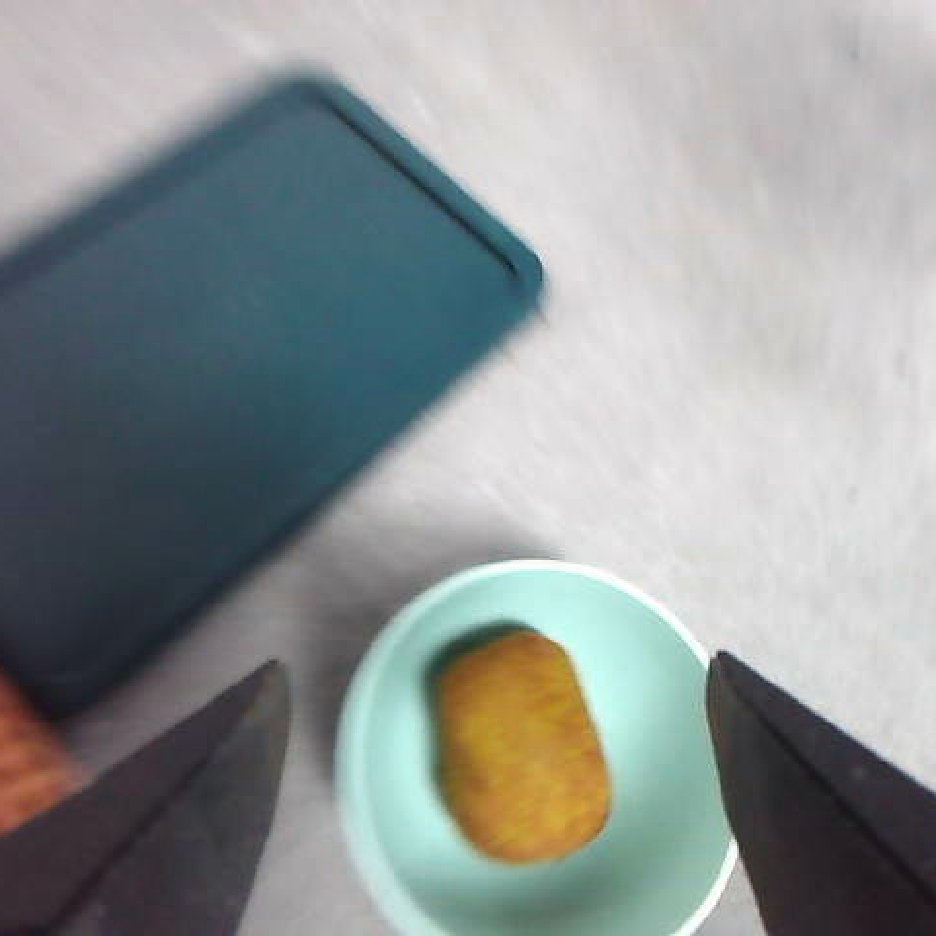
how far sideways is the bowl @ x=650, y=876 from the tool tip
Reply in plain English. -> Measured left/right from the fingertips, the bowl @ x=650, y=876 sits 4.5 centimetres right.
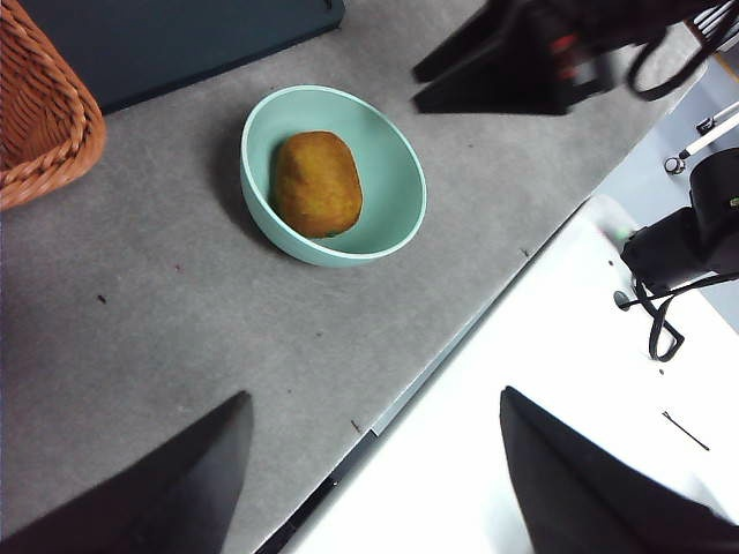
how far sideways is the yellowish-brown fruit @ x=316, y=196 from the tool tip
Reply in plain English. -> Measured left/right from the fingertips, the yellowish-brown fruit @ x=316, y=196 sits 3.8 centimetres left.
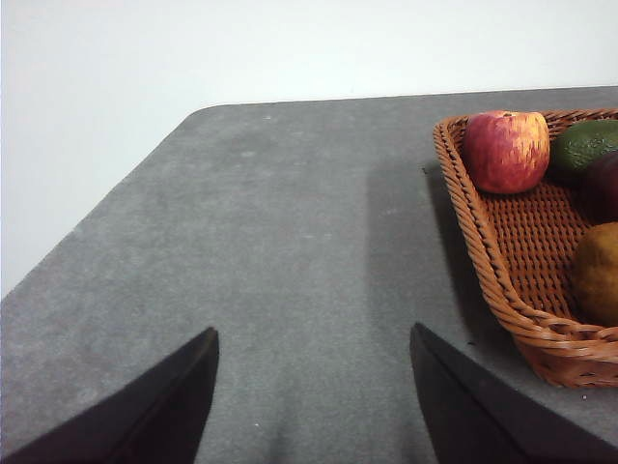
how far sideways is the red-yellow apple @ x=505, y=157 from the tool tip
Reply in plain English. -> Measured left/right from the fingertips, the red-yellow apple @ x=505, y=157 sits 15.1 centimetres right.
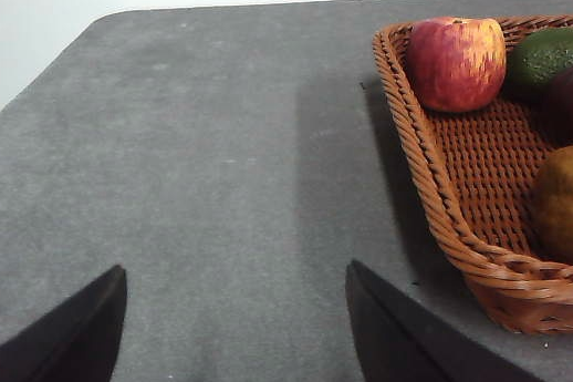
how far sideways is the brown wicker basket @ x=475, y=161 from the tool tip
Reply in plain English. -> Measured left/right from the fingertips, the brown wicker basket @ x=475, y=161 sits 15.6 centimetres right.
